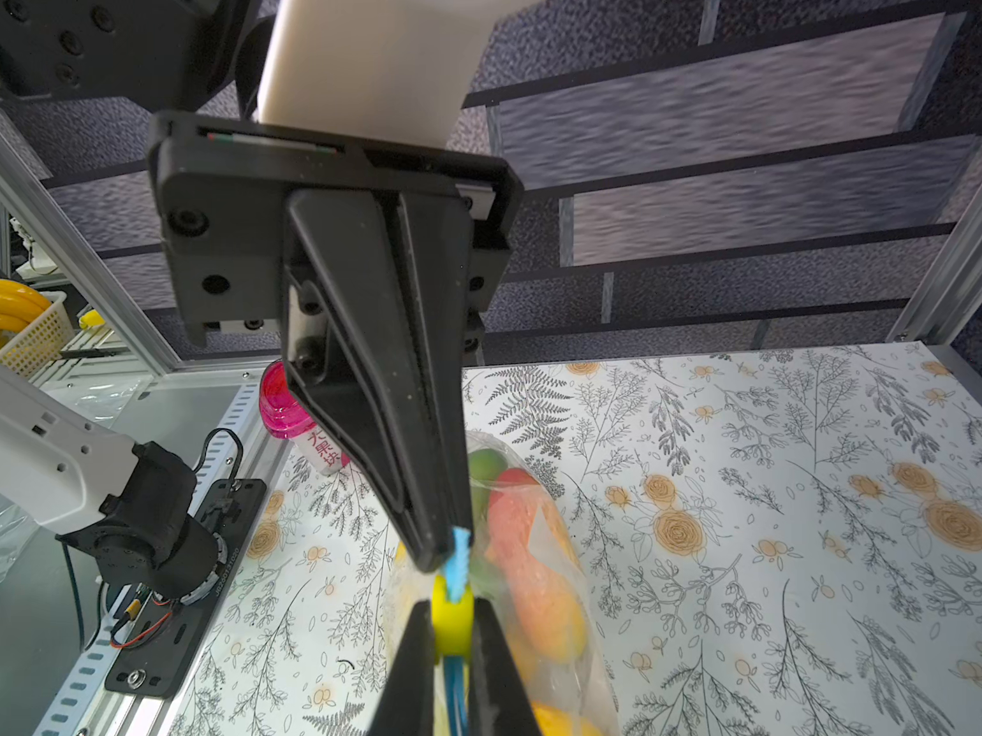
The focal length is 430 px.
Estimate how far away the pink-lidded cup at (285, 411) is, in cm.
44.5
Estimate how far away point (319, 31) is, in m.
0.09
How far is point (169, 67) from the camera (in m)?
0.13
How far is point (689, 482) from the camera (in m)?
0.40
